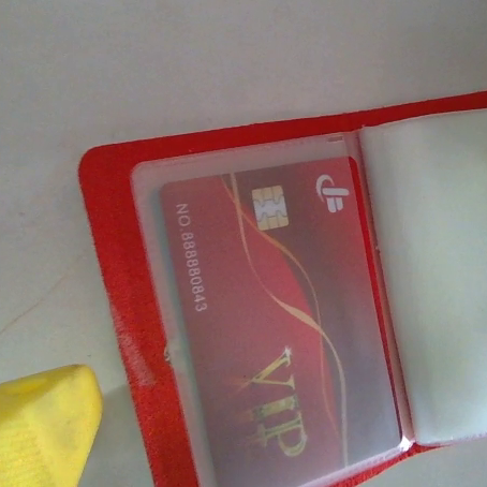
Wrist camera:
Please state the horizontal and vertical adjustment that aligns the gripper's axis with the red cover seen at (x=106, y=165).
5.0cm to the left, 4.1cm up
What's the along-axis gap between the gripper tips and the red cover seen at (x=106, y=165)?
3.1cm
